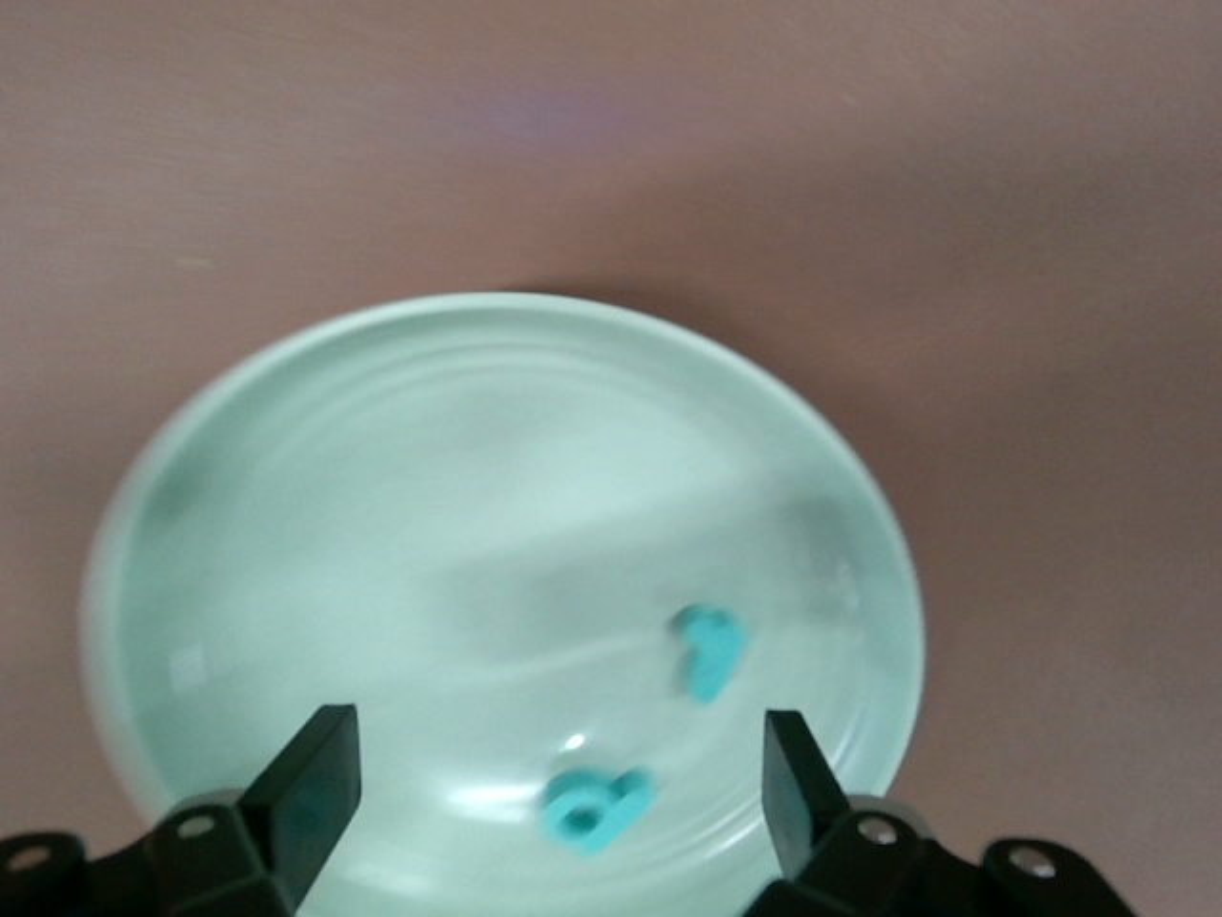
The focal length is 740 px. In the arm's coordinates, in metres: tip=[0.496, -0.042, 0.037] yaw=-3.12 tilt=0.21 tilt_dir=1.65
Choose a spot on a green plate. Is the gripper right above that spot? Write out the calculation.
Green plate: pixel (384, 497)
Spot straight below the gripper: (571, 638)
Error right in the image ≈ -0.045 m
Error up in the image ≈ 0.042 m
Image right, in the arm's axes = (cos(yaw), sin(yaw)) = (cos(-3.12), sin(-3.12)) = (-1.000, -0.022)
Image up, in the arm's axes = (-sin(yaw), cos(yaw)) = (0.022, -1.000)
Move = error right * image right + error up * image up = -0.045 * (-1.000, -0.022) + 0.042 * (0.022, -1.000) = (0.046, -0.041) m
Goal = tip + move = (0.496, -0.042) + (0.046, -0.041) = (0.542, -0.083) m
Distance to move = sqrt(0.046^2 + (-0.041)^2) = 0.062 m
Lined up (within 0.02 m)? 0.062 >= 0.02, so no
